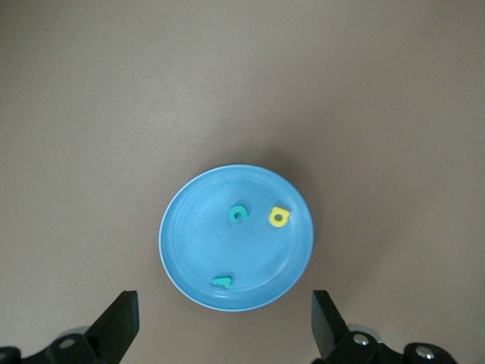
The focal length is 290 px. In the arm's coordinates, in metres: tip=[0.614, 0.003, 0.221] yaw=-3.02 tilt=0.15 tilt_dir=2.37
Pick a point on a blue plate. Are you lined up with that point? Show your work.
Blue plate: at (231, 261)
Spot straight below the gripper: (219, 198)
Offset right in the image ≈ 0.011 m
Offset up in the image ≈ -0.089 m
Image right, in the arm's axes = (cos(yaw), sin(yaw)) = (cos(-3.02), sin(-3.02)) = (-0.993, -0.121)
Image up, in the arm's axes = (-sin(yaw), cos(yaw)) = (0.121, -0.993)
Move = offset right × image right + offset up × image up = 0.011 × (-0.993, -0.121) + (-0.089) × (0.121, -0.993) = (-0.022, 0.087) m
New position = tip + move = (0.614, 0.003) + (-0.022, 0.087) = (0.592, 0.090) m
Distance to move = √((-0.022)² + 0.087²) = 0.090 m
Lined up (within 0.02 m)? 0.090 ≥ 0.02, so no
